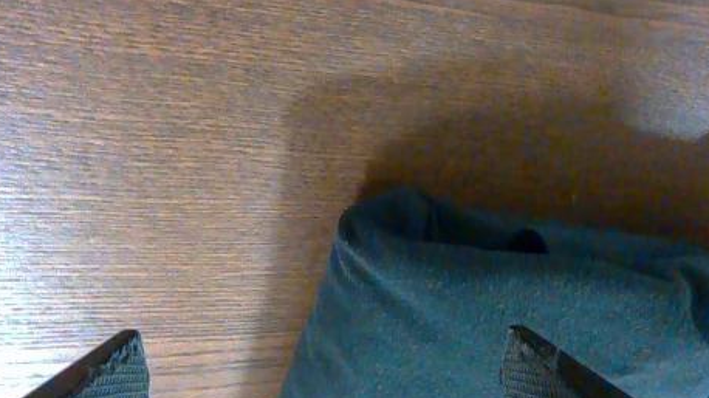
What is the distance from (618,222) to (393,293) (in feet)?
0.403

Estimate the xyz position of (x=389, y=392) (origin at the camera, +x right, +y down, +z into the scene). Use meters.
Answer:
(0.012, 0.069, 0.185)

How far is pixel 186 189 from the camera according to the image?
0.567 feet

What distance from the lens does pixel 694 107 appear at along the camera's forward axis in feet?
0.676

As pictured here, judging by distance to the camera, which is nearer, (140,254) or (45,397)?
(45,397)

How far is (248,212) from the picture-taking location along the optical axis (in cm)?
18.3

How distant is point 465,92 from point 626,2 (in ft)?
0.209

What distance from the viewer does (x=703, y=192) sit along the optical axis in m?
0.230

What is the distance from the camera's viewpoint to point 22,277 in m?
0.175

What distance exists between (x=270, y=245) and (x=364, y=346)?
5.1cm

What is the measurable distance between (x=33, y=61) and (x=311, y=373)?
14.1 centimetres

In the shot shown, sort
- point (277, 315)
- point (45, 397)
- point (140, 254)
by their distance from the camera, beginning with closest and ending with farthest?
1. point (45, 397)
2. point (140, 254)
3. point (277, 315)

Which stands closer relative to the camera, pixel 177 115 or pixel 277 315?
pixel 177 115

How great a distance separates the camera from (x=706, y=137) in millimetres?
215

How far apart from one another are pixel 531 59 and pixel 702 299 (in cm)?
10.7

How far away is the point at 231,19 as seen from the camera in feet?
0.490

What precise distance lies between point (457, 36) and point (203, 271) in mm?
126

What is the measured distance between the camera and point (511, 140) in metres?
0.194

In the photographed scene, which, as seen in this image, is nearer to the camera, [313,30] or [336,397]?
[313,30]

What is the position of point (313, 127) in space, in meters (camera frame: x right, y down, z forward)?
(-0.014, -0.025, 0.173)

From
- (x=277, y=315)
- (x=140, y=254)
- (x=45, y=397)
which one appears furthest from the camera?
(x=277, y=315)

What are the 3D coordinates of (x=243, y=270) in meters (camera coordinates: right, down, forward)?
(-0.043, 0.027, 0.194)

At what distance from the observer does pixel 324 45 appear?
0.524 feet
